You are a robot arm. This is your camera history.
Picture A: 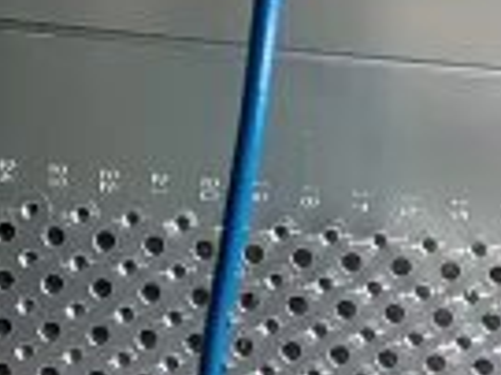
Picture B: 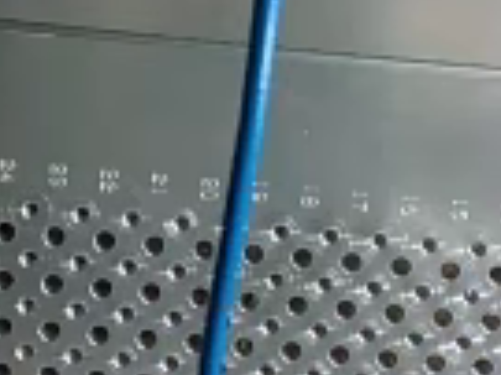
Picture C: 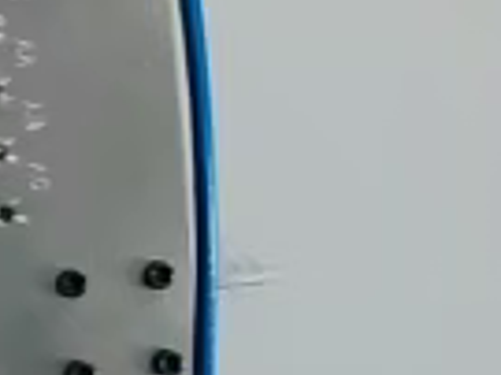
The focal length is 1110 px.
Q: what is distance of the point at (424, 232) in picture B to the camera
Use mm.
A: ~449 mm
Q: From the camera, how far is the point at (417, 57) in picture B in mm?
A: ~434 mm
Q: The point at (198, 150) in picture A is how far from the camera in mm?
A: ~439 mm
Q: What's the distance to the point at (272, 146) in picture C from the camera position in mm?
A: ~416 mm
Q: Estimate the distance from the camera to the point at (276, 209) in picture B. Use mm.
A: ~444 mm
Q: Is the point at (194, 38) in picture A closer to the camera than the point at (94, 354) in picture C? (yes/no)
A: no
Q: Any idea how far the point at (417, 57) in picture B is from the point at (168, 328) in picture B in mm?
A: ~145 mm
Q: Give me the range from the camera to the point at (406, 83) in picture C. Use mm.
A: ~434 mm
